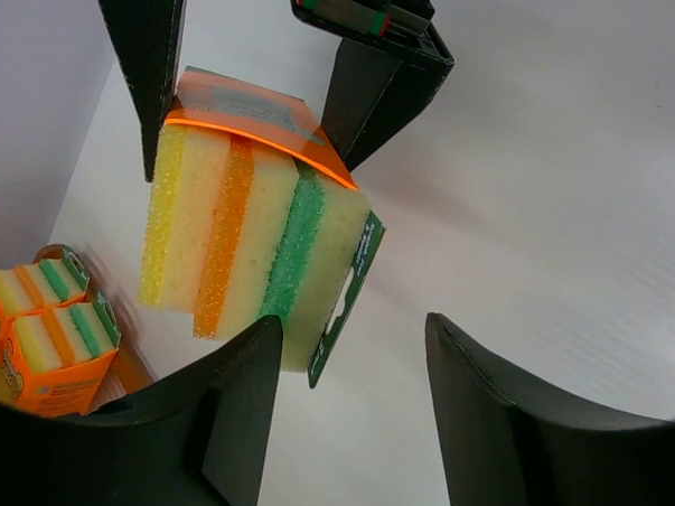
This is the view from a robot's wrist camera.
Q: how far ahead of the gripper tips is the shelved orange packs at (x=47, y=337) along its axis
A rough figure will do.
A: 13 centimeters.
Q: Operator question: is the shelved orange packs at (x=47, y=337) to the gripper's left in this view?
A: Yep.
